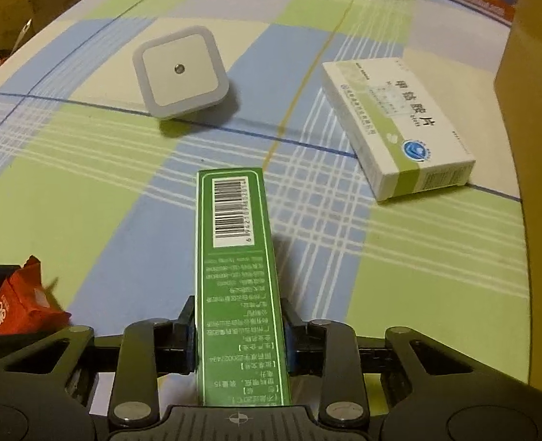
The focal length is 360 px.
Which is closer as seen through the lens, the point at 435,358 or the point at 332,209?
the point at 435,358

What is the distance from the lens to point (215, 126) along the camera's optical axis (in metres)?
0.267

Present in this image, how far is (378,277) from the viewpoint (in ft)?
0.631

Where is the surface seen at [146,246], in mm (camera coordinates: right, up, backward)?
(-74, -16, -207)

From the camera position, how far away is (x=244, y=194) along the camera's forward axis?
142 mm

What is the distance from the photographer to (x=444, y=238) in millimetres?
205

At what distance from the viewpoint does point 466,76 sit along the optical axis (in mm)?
302

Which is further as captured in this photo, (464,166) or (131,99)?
(131,99)

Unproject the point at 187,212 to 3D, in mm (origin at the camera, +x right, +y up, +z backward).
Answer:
(-52, 5, -222)

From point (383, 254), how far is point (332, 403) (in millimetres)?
150

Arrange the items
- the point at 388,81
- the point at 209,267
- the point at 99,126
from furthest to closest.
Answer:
1. the point at 99,126
2. the point at 388,81
3. the point at 209,267

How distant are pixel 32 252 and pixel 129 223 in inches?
2.91

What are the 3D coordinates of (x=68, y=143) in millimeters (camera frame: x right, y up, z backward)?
(-169, 66, -267)

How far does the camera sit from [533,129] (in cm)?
20.3

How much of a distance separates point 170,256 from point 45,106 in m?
0.237

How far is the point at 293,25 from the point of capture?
35.6 cm

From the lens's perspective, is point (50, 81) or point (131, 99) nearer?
point (131, 99)

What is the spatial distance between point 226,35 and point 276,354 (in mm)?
344

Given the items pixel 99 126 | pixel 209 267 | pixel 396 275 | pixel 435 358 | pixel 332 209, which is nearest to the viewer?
pixel 435 358

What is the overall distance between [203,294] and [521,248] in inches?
8.09

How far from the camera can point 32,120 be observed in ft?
0.954

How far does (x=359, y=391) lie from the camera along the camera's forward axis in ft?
0.215

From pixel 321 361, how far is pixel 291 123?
200 millimetres
